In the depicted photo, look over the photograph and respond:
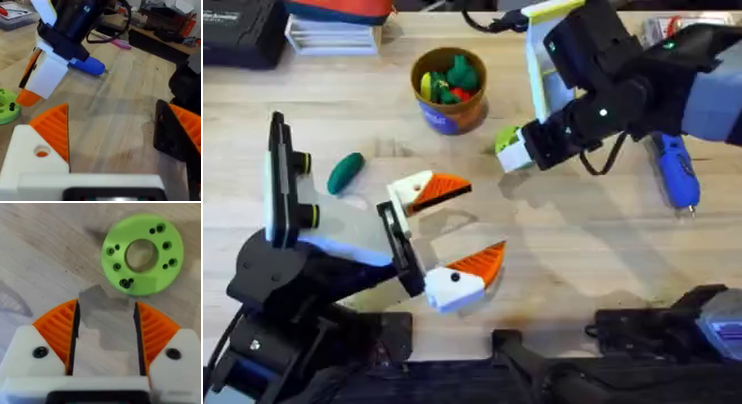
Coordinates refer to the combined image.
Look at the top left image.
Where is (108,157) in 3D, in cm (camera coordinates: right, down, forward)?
(1.4, 10.4, 37.5)

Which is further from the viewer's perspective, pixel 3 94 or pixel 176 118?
pixel 3 94

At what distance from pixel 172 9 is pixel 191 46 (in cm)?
38.5

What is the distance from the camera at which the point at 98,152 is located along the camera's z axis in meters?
0.376

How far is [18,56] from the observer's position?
53.9cm

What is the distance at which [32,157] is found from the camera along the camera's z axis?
3.93 inches

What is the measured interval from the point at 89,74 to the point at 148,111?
0.194 m

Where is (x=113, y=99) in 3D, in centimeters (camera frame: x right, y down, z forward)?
(3.1, -0.2, 53.7)

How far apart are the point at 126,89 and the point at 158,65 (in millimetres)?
307

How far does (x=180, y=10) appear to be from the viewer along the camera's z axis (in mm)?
1873

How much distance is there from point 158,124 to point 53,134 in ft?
1.312

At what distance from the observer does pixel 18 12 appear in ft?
2.289

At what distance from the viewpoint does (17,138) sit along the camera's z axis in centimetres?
10.9

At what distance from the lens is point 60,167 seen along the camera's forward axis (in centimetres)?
9.8

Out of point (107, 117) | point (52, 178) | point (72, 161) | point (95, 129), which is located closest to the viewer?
point (52, 178)

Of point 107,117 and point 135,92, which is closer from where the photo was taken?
point 107,117

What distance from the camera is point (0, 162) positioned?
0.931 feet
